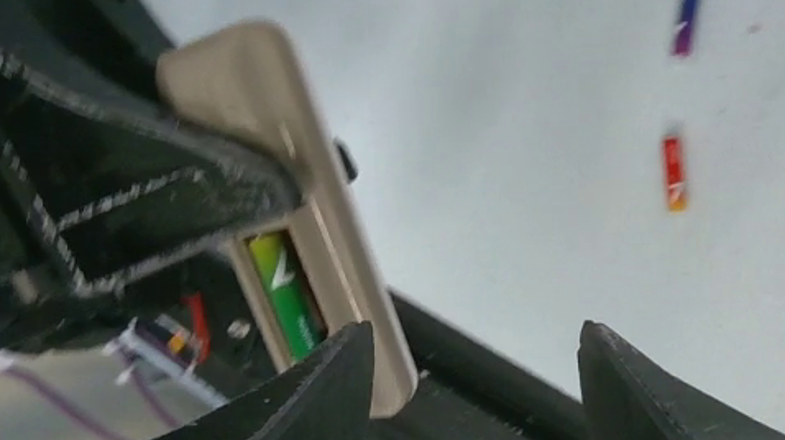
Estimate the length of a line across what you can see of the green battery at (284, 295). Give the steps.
Physical size: about 1.2 cm
Opposite edges: (270, 301), (307, 287)
Apparent size = sqrt((307 - 270)^2 + (301 - 287)^2) = 40 px
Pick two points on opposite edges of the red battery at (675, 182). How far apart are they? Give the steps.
Physical size: about 4.5 cm
Opposite edges: (671, 133), (678, 210)
Apparent size = sqrt((678 - 671)^2 + (210 - 133)^2) = 77 px
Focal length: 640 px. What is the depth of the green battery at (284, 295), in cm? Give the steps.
Depth = focal length * physical size / apparent size = 640 * 1.2 / 40 = 19.2 cm
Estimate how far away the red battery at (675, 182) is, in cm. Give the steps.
Depth = focal length * physical size / apparent size = 640 * 4.5 / 77 = 37.4 cm
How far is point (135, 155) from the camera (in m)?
0.193
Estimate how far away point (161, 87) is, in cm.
19.4
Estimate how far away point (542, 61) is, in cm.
39.9
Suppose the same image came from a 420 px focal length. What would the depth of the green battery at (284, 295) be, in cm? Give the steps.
Depth = focal length * physical size / apparent size = 420 * 1.2 / 40 = 12.6 cm
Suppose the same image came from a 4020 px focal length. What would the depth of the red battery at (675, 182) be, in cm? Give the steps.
Depth = focal length * physical size / apparent size = 4020 * 4.5 / 77 = 234.9 cm
